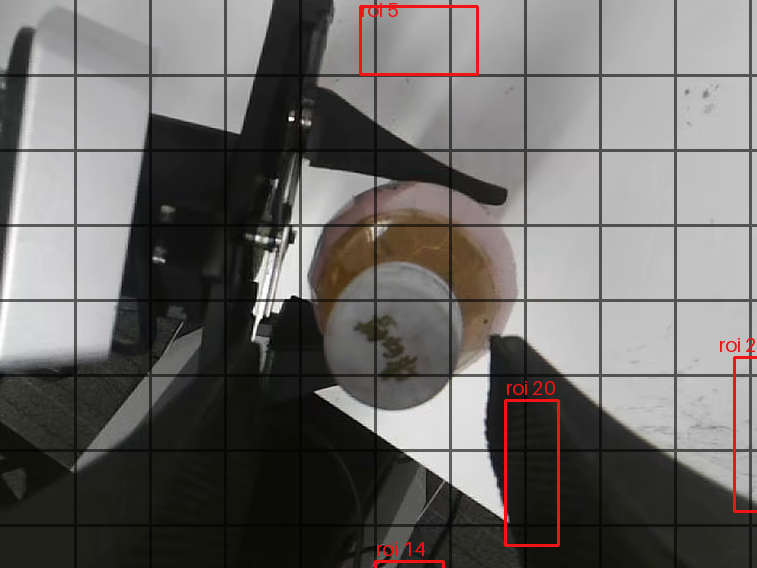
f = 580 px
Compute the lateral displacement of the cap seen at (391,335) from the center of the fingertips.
0.003 m right
